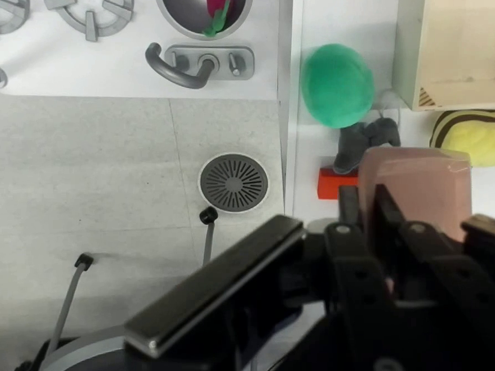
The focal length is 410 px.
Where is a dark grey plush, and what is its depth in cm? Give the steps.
Location: (353, 141)
Edge pixels: (337, 153), (398, 131)
Apparent span = sqrt((398 - 337)**2 + (153 - 131)**2) = 65 px
True span ~ 6.1 cm
Distance = focal length * true span / apparent span = 410 * 6.1 / 65 = 38.5 cm
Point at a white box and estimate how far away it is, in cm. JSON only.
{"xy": [348, 12], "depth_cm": 34.1}
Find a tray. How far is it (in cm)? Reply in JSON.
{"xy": [420, 179], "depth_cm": 18.3}
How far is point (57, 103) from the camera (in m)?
1.26
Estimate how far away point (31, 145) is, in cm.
132.7
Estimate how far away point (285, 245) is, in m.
0.12
